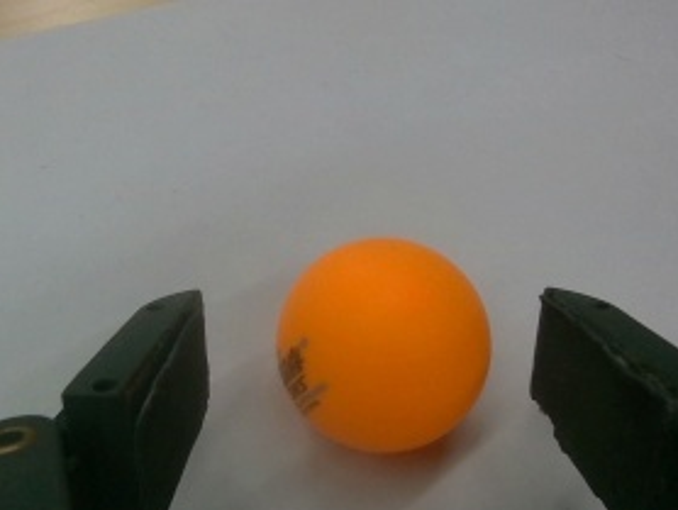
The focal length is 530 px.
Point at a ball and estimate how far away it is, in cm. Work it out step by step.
Position in the image: (381, 330)
Endpoints: (279, 346), (491, 346)
Span in the image = 491 - 279 = 212 px
Physical span: about 3.7 cm
Distance = focal length * physical span / span in the image = 530 * 3.7 / 212 = 9.2 cm
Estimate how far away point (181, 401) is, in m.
0.081
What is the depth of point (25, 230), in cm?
13.9
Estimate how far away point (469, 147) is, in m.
0.170
